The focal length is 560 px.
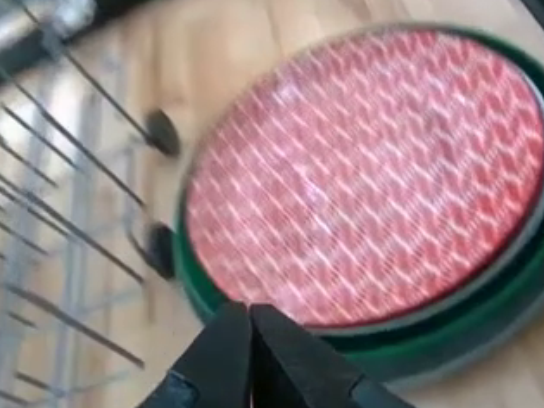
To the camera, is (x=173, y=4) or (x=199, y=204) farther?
(x=173, y=4)

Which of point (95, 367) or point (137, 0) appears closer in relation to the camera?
point (95, 367)

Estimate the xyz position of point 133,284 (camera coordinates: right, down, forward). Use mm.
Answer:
(-111, 64, 435)

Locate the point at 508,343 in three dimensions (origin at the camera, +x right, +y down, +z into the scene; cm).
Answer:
(12.3, 7.4, 31.0)

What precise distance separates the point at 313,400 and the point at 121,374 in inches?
14.06

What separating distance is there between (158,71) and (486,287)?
1.368 ft

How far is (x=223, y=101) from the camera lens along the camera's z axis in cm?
51.7

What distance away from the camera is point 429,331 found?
0.285 metres

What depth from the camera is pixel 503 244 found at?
0.283 metres

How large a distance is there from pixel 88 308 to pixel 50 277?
0.209 feet

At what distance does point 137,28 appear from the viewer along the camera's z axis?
0.654 meters

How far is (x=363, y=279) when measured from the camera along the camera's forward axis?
0.301m

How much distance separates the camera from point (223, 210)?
1.189 feet

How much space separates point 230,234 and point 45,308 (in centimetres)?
21.0

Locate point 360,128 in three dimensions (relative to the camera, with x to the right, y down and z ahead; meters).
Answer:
(0.054, -0.047, 0.365)

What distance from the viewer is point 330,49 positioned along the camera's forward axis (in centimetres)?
40.7

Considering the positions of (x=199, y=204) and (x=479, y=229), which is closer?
(x=479, y=229)

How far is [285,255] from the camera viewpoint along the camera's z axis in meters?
0.326

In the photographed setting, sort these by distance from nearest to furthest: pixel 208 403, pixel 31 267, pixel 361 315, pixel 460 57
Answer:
pixel 208 403 → pixel 361 315 → pixel 460 57 → pixel 31 267

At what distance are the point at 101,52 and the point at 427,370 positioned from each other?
0.534m

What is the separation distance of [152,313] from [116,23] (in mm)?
421

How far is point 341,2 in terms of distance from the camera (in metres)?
0.527

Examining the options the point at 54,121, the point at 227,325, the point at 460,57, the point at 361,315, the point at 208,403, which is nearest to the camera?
the point at 208,403
